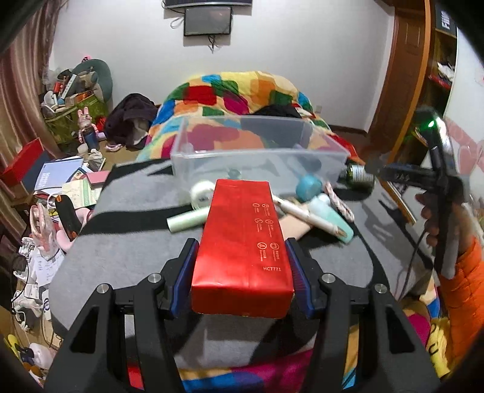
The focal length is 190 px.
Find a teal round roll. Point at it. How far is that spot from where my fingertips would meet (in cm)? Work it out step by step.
Where the fingertips would meet: pixel (241, 243), depth ≈ 13.1 cm
Teal round roll: pixel (307, 188), depth ≈ 24.5 cm
Forward = object depth - fingertip depth = 24.5 - 13.1 = 11.4 cm
Right of the fingertips ≈ 9.1 cm
Down from the fingertips ≈ -4.4 cm
Straight-line distance = √(forward² + right² + down²) = √(11.4² + 9.1² + (-4.4)²) = 15.2 cm
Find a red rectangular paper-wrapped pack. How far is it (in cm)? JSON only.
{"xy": [242, 242], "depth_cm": 10.8}
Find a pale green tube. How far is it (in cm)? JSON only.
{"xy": [187, 220], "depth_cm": 20.8}
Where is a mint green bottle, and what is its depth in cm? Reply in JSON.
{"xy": [332, 216], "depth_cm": 20.8}
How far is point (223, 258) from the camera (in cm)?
9.7
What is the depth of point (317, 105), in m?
1.83
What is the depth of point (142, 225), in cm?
20.7
